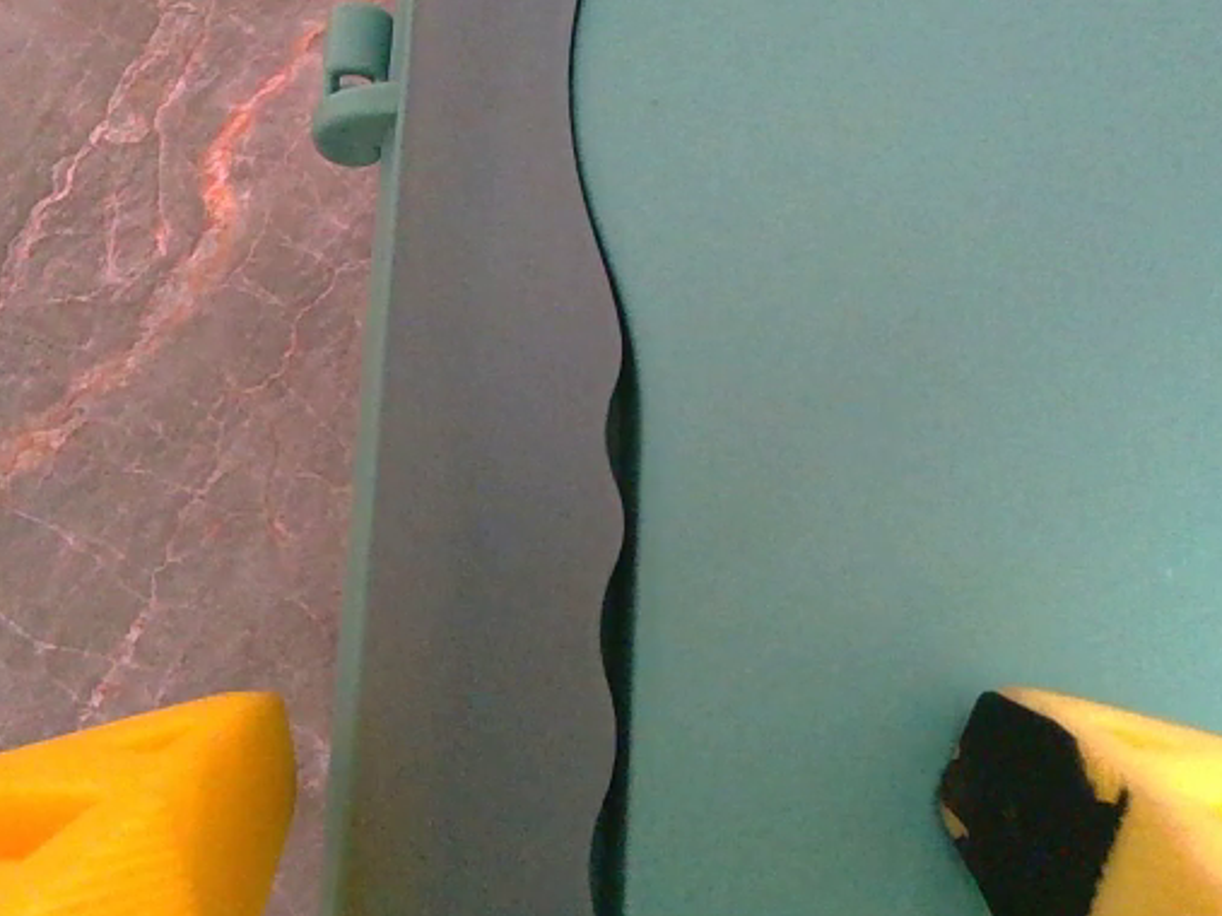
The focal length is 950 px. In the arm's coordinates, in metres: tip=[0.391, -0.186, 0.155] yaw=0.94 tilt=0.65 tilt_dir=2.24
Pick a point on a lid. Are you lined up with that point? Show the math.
Lid: at (994, 288)
Going straight down, the gripper lands at: (631, 736)
Error right in the image ≈ 0.034 m
Error up in the image ≈ 0.043 m
Image right, in the arm's axes = (cos(yaw), sin(yaw)) = (cos(0.94), sin(0.94)) = (0.590, 0.808)
Image up, in the arm's axes = (-sin(yaw), cos(yaw)) = (-0.808, 0.590)
Move = error right * image right + error up * image up = 0.034 * (0.590, 0.808) + 0.043 * (-0.808, 0.590) = (-0.015, 0.053) m
Target = tip + move = (0.391, -0.186) + (-0.015, 0.053) = (0.376, -0.133) m
Distance to move = sqrt((-0.015)^2 + 0.053^2) = 0.055 m
Lined up (within 0.02 m)? 0.055 >= 0.02, so no
